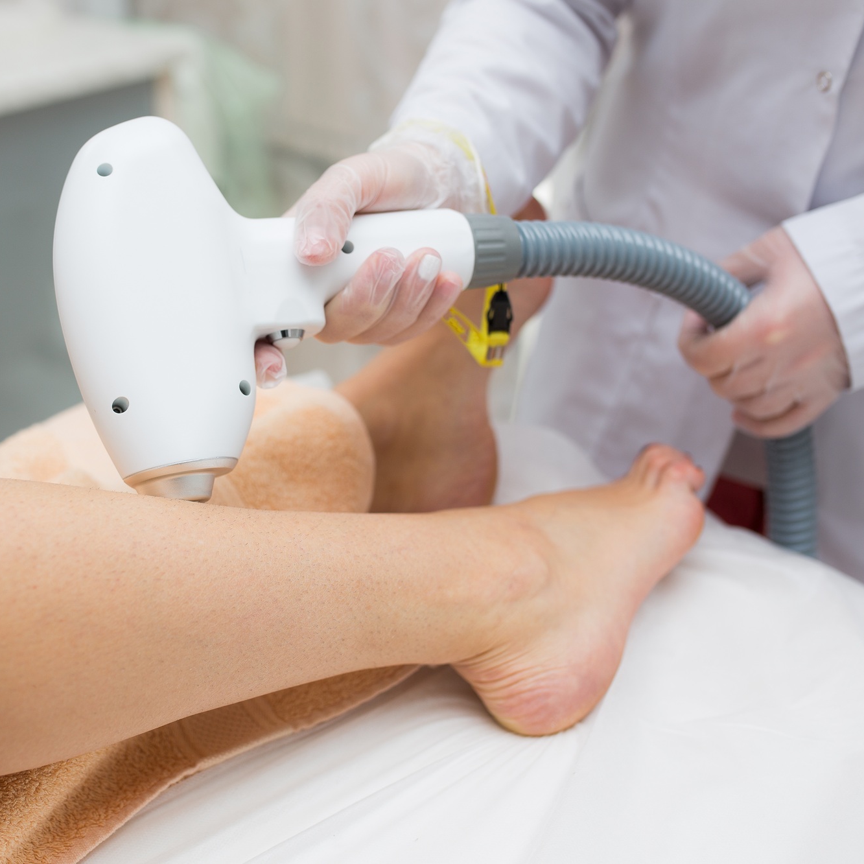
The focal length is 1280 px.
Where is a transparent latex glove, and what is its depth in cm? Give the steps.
Position in the image: (385, 273)
Opposite edges: (360, 340), (411, 130)
Apparent span = sqrt((411 - 360)^2 + (340 - 130)^2) = 216 px
Real span ≈ 13.1 cm
Distance from the camera = focal length * real span / apparent span = 1280 * 13.1 / 216 = 77.6 cm
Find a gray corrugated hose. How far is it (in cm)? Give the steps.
Position in the image: (680, 287)
Opposite edges: (493, 217), (815, 554)
Apparent span = sqrt((815 - 493)^2 + (554 - 217)^2) = 466 px
Real span ≈ 30.6 cm
Distance from the camera = focal length * real span / apparent span = 1280 * 30.6 / 466 = 84.1 cm
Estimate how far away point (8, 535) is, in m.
0.637
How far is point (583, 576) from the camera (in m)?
0.836
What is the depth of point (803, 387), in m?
0.882
